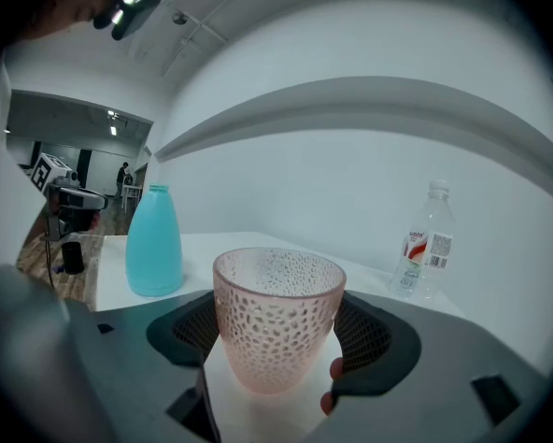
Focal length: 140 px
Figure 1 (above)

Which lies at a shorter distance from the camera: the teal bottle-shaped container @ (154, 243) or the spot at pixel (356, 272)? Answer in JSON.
{"estimate": "teal bottle-shaped container @ (154, 243)"}
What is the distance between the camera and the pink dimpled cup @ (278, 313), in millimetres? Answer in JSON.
{"estimate_mm": 52}
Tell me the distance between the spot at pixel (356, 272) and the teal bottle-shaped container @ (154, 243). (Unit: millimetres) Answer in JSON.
{"estimate_mm": 470}
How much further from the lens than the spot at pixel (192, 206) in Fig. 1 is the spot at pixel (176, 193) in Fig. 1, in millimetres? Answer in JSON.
{"estimate_mm": 274}
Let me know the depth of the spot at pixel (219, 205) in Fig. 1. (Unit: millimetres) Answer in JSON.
{"estimate_mm": 1006}
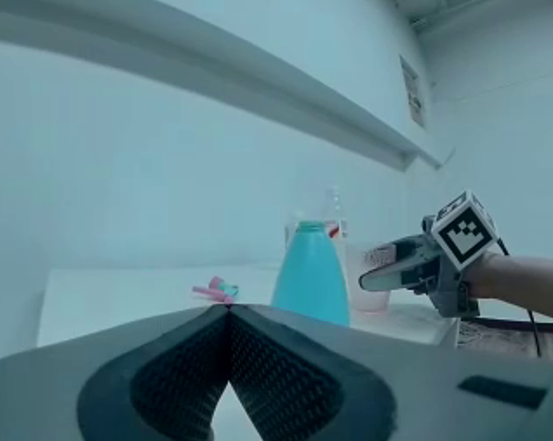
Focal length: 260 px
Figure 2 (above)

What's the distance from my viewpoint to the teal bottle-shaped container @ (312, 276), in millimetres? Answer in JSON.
{"estimate_mm": 245}
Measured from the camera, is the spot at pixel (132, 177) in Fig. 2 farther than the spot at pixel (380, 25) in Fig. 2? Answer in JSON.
{"estimate": false}
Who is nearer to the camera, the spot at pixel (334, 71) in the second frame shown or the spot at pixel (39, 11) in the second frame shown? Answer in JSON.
{"estimate": "spot at pixel (39, 11) in the second frame shown"}
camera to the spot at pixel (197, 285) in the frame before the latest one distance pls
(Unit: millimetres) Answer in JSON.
{"estimate_mm": 192}
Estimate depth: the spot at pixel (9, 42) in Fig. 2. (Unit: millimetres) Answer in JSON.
{"estimate_mm": 363}
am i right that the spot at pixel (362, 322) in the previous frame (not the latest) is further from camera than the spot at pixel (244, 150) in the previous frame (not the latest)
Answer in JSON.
{"estimate": false}
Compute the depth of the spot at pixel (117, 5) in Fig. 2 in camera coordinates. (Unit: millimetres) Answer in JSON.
{"estimate_mm": 490}
